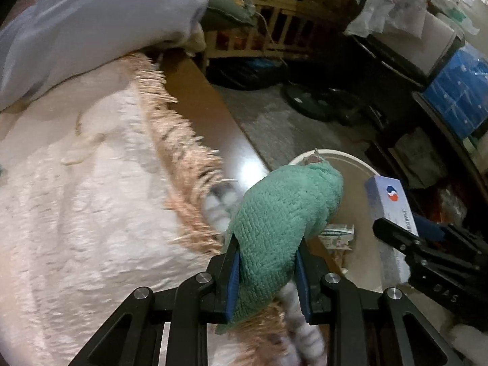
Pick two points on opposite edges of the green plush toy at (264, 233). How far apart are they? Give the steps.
True size ≈ 3.7 cm
Endpoints: (236, 214), (295, 254)
Apparent size = √((295 − 236)² + (254 − 214)²) = 71 px
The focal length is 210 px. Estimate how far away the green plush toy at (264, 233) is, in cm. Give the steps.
Depth = focal length × true size / apparent size = 210 × 3.7 / 71 = 10.9 cm
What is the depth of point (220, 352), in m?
0.104
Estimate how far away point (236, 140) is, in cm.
21.6
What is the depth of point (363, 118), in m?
1.159
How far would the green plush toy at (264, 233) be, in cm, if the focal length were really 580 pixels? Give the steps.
Depth = focal length × true size / apparent size = 580 × 3.7 / 71 = 30.2 cm
